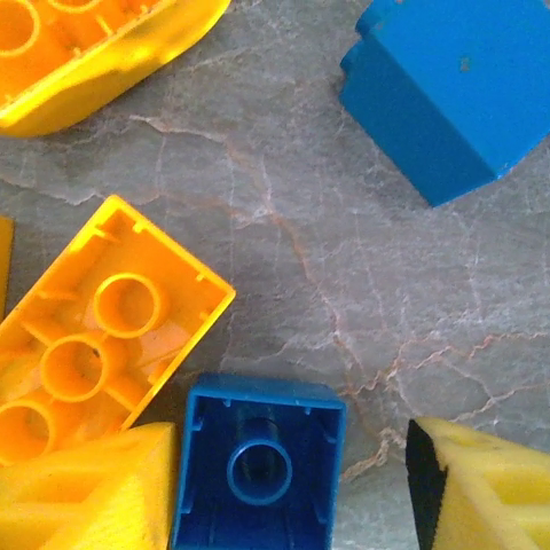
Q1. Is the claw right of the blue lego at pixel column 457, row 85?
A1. nope

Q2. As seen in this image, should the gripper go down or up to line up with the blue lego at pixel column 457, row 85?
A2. up

